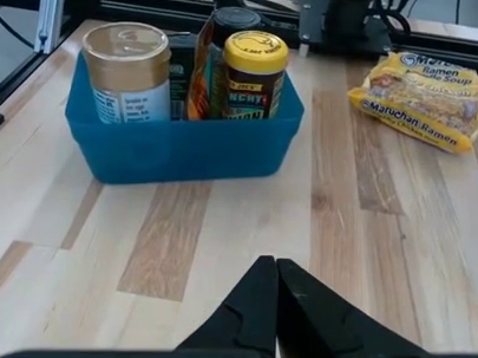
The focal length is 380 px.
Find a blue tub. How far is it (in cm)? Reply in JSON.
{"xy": [139, 153], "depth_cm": 30.4}
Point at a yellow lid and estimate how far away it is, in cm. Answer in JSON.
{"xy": [255, 47], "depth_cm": 28.2}
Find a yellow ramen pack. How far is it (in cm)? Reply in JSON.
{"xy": [425, 95], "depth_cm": 39.5}
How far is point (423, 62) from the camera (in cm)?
44.1
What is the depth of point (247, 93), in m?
0.298
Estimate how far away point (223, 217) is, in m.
0.316
